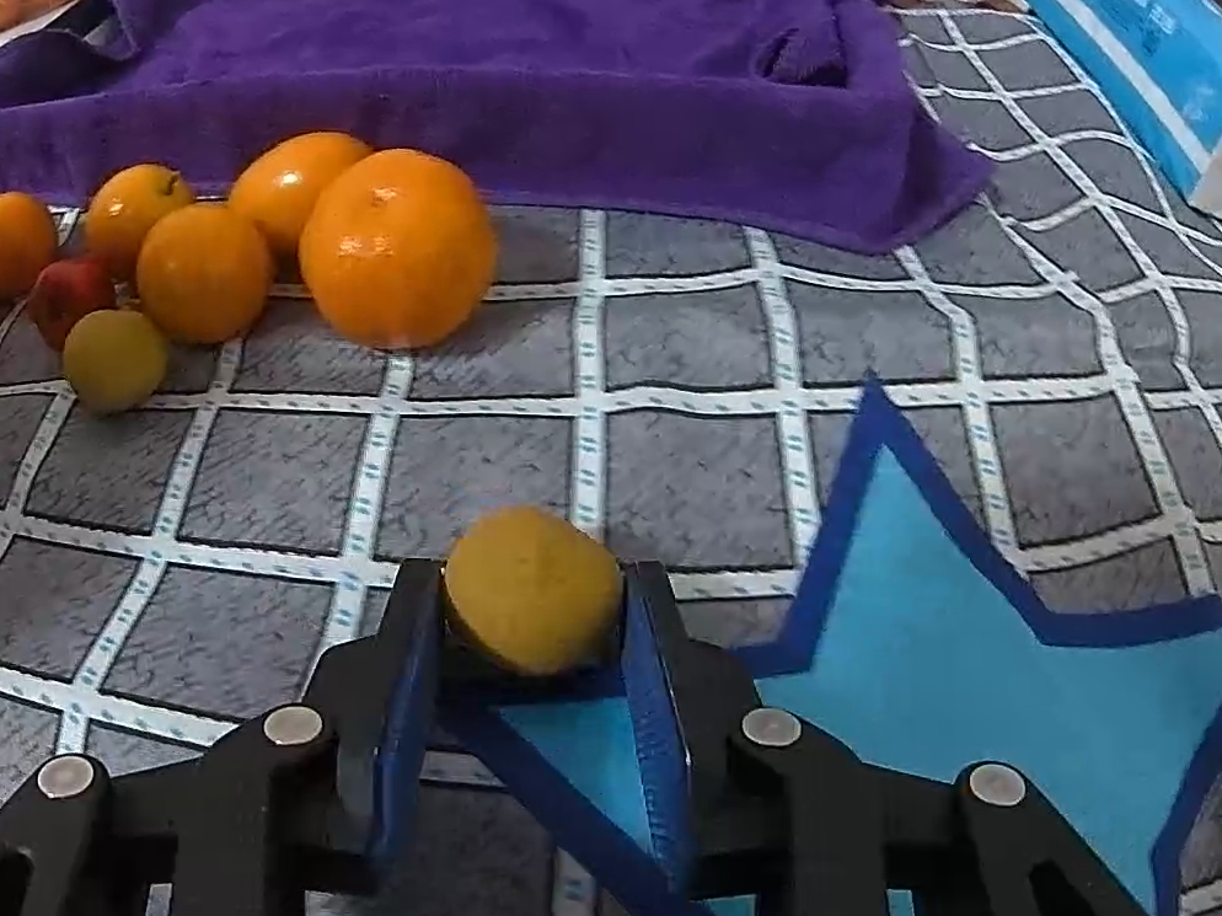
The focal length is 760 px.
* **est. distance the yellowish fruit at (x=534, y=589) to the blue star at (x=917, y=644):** 69 mm
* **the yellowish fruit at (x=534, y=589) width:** 26 mm
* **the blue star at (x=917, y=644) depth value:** 115 mm
